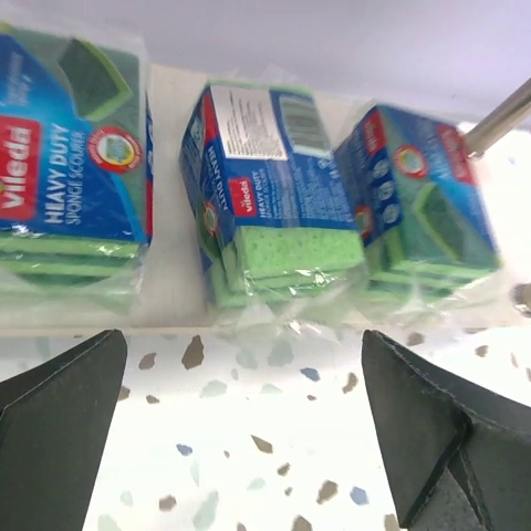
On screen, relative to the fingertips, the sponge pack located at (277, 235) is higher.
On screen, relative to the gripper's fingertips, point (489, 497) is lower.
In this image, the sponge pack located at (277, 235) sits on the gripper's right.
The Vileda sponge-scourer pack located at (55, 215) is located 9.8 cm from the end effector's fingertips.
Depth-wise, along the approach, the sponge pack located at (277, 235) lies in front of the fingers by 7.2 cm.
